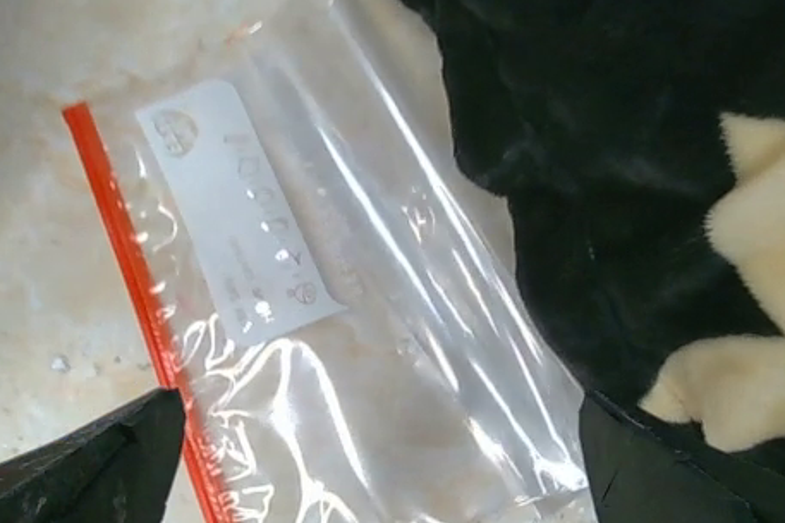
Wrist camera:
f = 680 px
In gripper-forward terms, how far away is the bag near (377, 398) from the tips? approx. 9.1 cm
